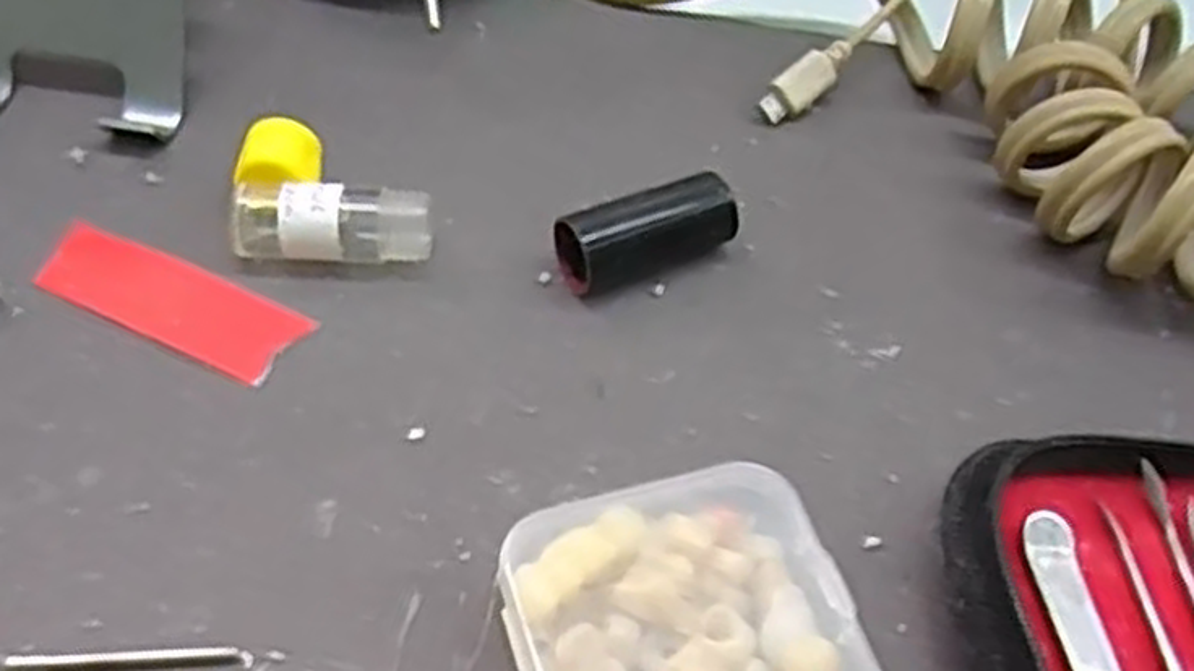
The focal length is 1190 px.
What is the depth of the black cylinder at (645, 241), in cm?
26.9
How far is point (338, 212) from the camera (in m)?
0.263
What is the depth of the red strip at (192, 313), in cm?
26.1
